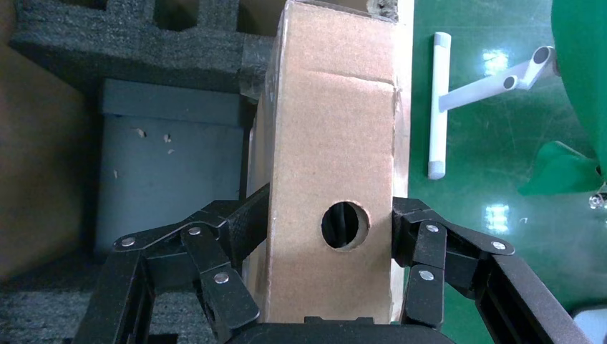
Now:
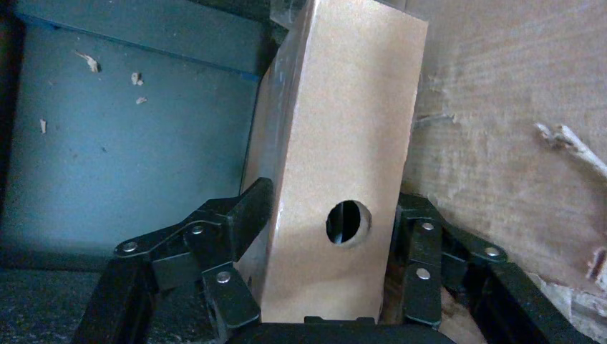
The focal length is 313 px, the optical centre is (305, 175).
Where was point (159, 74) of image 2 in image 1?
[180, 133]
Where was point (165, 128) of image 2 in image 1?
[187, 166]
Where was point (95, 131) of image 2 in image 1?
[145, 173]
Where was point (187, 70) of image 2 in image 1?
[197, 128]
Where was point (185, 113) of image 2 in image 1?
[199, 155]
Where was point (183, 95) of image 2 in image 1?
[196, 144]
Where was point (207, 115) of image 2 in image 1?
[212, 154]
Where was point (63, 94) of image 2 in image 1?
[126, 154]
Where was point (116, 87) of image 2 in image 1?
[155, 145]
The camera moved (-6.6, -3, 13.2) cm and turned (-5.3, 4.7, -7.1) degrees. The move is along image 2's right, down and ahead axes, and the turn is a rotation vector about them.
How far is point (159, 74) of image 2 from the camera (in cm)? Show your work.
Same point in image 1: (180, 133)
Lens distortion: small
With the camera's turn undone = (180, 133) rotated by (5.3, -4.7, 7.1) degrees = (155, 83)
Shift in y = 83 − 74 = 9 px, too small to triangulate
Estimated depth ≈ 25.4 cm
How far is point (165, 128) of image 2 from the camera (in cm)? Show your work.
Same point in image 1: (187, 166)
Lens distortion: small
With the camera's turn undone = (187, 166) rotated by (5.3, -4.7, 7.1) degrees = (159, 119)
Shift in y = 119 − 128 = -9 px, too small to triangulate
Estimated depth ≈ 26.4 cm
